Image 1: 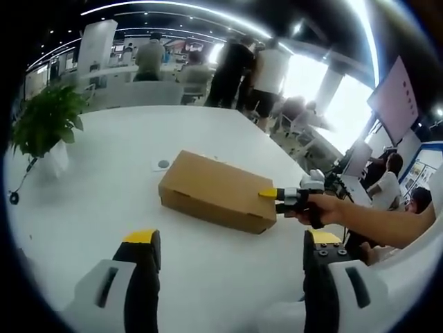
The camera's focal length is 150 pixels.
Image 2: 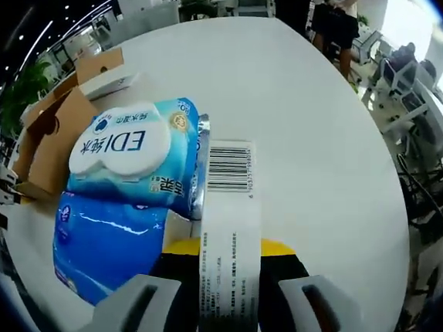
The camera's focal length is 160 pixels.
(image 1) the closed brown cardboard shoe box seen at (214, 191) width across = 167 mm
